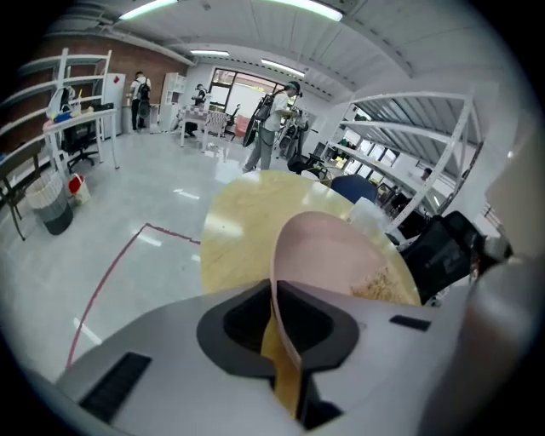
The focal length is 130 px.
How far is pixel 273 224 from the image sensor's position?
0.203 meters

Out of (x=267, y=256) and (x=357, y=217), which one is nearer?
(x=267, y=256)

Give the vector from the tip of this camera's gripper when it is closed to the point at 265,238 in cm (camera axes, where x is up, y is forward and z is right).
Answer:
(2.5, 6.6, -1.6)

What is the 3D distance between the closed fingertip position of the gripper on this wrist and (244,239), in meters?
0.070

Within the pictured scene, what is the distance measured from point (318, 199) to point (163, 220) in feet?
3.950

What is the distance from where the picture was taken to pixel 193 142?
2.546 m

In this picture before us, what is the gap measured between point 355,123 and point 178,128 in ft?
14.243

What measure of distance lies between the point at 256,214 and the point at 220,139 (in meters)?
4.270

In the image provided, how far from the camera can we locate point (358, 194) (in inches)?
38.58

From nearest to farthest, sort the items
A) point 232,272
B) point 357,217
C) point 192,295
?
point 232,272
point 357,217
point 192,295

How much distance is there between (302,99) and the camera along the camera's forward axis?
145.35 inches

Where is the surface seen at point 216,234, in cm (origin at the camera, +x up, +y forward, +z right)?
(-2.0, 14.8, -6.6)

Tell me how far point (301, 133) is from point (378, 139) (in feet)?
3.960

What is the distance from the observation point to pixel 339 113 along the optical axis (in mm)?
3760

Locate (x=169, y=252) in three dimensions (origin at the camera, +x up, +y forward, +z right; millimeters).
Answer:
(-248, 762, -722)

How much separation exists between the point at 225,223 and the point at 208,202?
1.308m

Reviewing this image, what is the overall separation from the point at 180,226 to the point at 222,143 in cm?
313.0

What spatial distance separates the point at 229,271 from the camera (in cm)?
12.4

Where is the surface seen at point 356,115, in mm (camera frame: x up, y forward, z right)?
(4132, 3801, 3418)

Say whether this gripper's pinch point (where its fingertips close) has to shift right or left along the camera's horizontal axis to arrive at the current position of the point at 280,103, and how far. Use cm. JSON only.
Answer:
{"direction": "right", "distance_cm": 11.4}

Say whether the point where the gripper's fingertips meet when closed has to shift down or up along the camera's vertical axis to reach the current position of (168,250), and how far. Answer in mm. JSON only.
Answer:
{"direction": "down", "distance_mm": 184}

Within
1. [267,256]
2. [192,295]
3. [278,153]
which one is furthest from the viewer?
[278,153]

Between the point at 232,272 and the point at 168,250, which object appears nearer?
the point at 232,272

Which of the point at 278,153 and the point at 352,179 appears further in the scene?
the point at 278,153

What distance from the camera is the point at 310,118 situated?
4.075 m

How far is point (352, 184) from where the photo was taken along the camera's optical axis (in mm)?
1032

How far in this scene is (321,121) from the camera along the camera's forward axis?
13.382 ft
